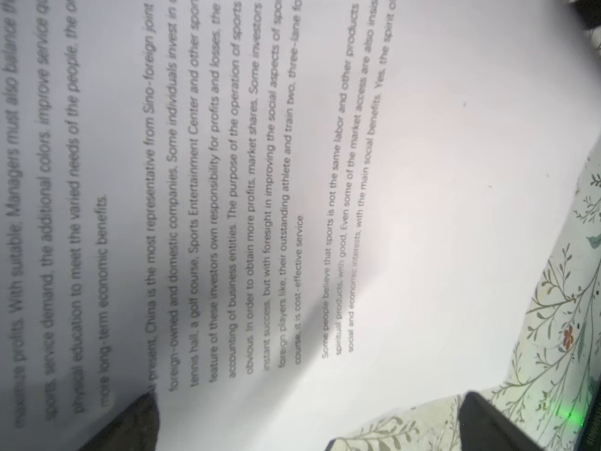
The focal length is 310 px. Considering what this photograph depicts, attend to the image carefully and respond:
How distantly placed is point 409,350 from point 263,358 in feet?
0.243

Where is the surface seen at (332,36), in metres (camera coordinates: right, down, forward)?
(0.012, -0.067, 0.118)

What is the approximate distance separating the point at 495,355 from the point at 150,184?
200mm

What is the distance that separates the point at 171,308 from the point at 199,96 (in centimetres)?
6.5

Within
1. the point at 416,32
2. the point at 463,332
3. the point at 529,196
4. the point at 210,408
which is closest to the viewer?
the point at 210,408

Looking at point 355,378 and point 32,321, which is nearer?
point 32,321

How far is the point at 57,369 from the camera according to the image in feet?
0.278

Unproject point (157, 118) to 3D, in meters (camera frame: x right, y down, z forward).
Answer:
(-0.044, -0.030, 0.096)

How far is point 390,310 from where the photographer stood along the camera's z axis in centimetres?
13.8

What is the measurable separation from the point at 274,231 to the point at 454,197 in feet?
0.296

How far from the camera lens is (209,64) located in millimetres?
103

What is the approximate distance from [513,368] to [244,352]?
0.178m

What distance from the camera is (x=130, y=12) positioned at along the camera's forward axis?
0.093 metres

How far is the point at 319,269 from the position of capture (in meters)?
0.122

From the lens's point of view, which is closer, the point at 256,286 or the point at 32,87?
the point at 32,87

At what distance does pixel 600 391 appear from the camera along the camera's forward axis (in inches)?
9.58

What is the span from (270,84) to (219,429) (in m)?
0.115

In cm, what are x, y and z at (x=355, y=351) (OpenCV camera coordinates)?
(2.4, 5.1, 13.1)

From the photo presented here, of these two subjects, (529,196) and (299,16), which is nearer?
(299,16)

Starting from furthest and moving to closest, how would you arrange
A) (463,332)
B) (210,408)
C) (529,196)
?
(529,196) → (463,332) → (210,408)

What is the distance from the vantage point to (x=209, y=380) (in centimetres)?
10.3

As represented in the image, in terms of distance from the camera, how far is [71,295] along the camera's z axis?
86mm

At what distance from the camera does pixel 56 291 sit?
0.085 meters
